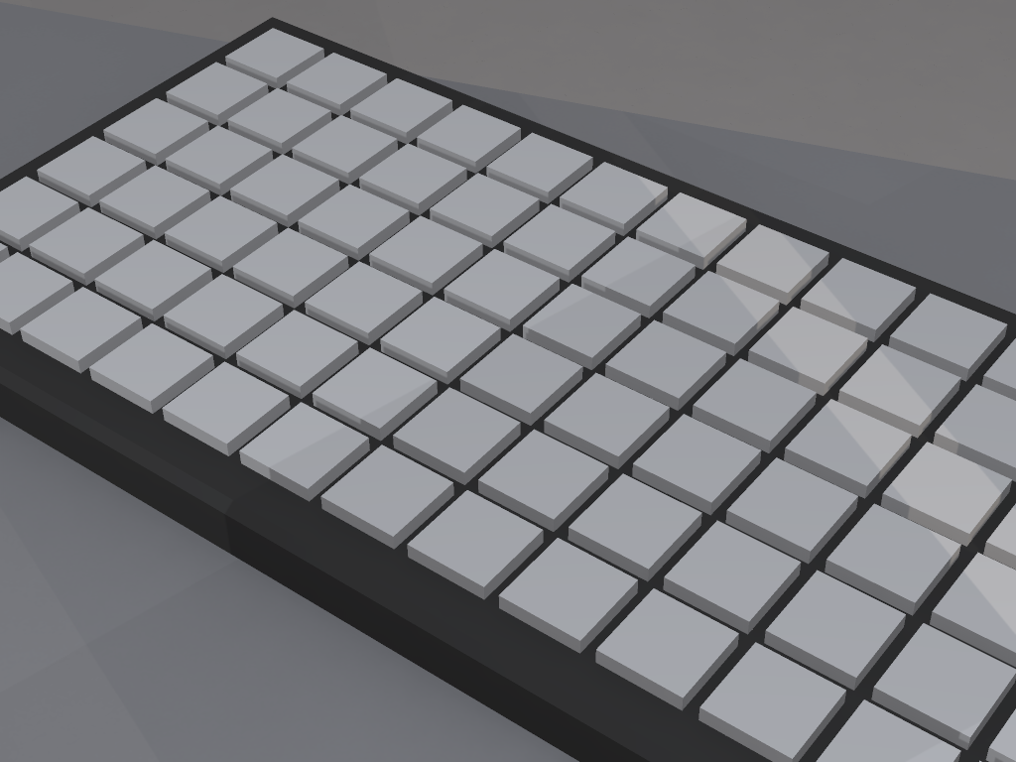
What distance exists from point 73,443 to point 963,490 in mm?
159

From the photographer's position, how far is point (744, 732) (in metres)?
0.269

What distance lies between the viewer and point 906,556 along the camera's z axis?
0.296 m

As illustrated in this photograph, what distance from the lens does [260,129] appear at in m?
0.394

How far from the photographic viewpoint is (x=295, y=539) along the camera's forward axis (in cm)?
30.5

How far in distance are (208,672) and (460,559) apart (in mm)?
46

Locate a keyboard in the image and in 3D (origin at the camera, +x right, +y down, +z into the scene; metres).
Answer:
(530, 411), at (0.004, 0.005, 0.324)

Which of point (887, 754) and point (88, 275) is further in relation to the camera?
point (88, 275)

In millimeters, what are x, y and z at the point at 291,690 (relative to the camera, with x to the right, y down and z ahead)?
(-36, 51, 298)

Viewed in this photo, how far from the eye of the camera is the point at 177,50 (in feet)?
1.488

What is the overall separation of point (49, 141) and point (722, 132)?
0.514ft

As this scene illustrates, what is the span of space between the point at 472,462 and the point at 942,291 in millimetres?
104

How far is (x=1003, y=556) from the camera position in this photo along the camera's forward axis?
29.7 cm

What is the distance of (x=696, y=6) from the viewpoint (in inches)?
87.96

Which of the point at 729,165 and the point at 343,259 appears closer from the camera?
the point at 343,259

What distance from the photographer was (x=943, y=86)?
2087 mm

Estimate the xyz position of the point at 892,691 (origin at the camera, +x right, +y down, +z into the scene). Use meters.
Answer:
(0.058, 0.047, 0.275)

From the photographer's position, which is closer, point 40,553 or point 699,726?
point 699,726
